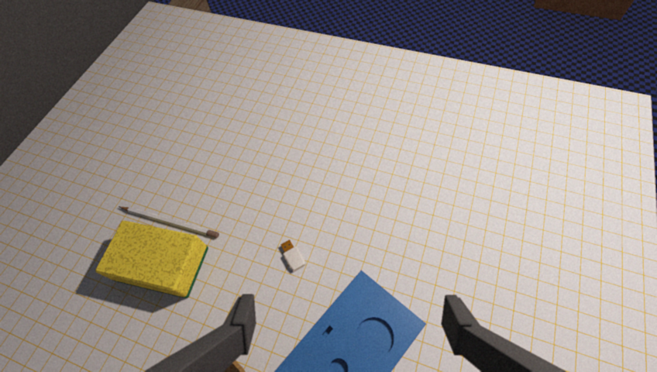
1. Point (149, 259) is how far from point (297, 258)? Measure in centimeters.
15 centimeters
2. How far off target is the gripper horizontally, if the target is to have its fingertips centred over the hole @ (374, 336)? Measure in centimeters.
3 centimeters
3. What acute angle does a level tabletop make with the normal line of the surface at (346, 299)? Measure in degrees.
90 deg
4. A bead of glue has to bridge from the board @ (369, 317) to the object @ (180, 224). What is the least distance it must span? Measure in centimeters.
15 centimeters
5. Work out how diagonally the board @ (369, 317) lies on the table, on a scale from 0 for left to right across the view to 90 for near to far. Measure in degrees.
48 deg
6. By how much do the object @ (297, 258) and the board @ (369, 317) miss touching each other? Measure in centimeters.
5 centimeters
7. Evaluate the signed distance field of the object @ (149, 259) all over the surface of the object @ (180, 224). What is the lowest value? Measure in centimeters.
1 centimeter
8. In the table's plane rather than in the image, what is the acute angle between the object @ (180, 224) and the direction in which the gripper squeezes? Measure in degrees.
18 deg
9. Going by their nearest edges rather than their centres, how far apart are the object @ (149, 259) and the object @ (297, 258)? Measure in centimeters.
8 centimeters
